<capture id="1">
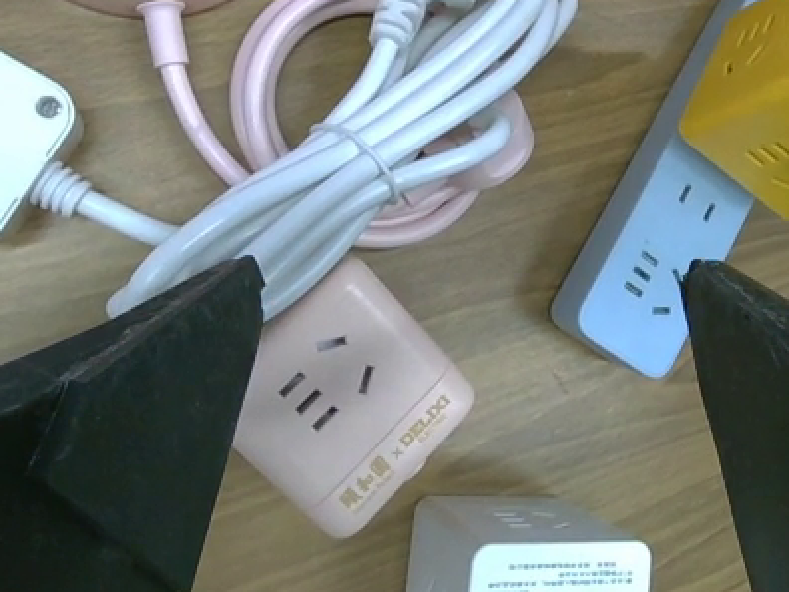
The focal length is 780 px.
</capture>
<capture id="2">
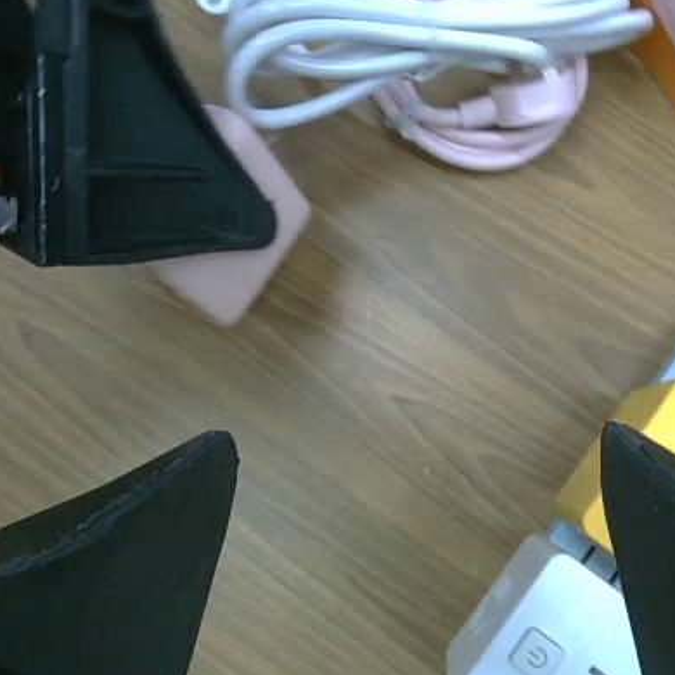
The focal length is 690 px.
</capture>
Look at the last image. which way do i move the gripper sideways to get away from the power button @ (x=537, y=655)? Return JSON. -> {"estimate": "left"}
